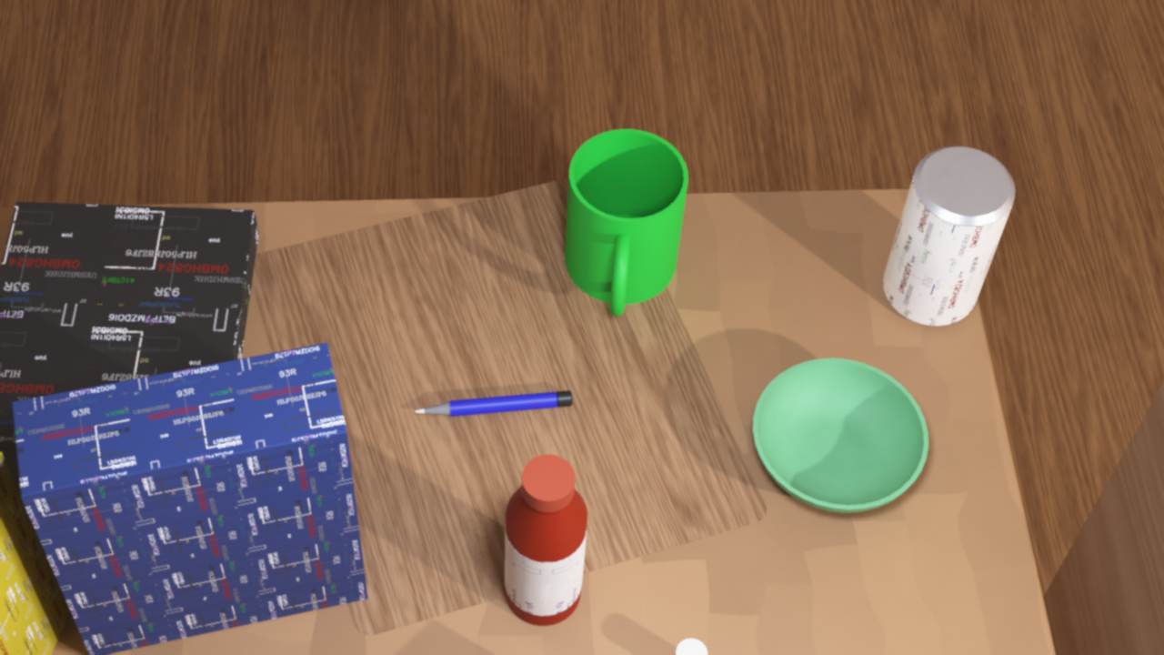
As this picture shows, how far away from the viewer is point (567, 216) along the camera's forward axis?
124.7cm

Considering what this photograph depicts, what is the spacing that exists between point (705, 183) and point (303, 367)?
1596 mm

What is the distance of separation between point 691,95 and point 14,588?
5.707 feet

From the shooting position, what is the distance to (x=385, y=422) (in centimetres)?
121.3

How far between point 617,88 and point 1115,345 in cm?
77.7

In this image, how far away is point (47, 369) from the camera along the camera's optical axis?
3.916ft

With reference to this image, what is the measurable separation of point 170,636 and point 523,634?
0.701ft

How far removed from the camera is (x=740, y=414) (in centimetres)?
122.8

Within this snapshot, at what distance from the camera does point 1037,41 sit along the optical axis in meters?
2.721

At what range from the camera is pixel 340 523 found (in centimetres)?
105.3

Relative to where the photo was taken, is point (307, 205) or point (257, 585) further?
point (307, 205)

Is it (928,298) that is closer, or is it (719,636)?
(719,636)

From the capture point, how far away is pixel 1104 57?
270.8 centimetres

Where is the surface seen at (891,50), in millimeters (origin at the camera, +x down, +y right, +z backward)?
(-406, 454, -2699)

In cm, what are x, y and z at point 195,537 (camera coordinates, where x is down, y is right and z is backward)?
(11.7, -21.5, -102.4)

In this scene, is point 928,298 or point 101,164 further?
point 101,164

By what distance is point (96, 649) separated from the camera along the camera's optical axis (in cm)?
110.4
